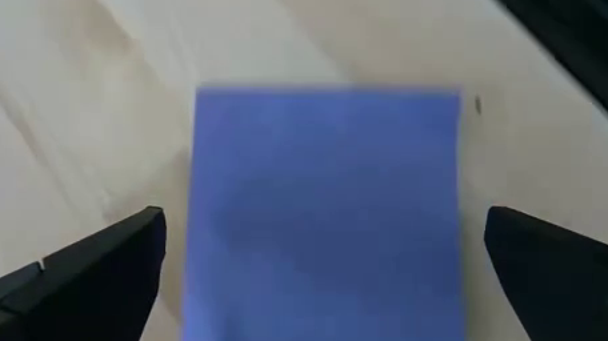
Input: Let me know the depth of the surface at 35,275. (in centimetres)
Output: I'd estimate 6.9 cm.
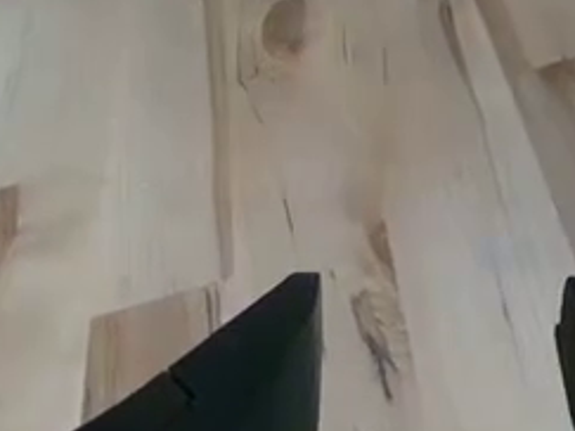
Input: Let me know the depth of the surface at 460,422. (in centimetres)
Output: I'd estimate 17.0 cm.
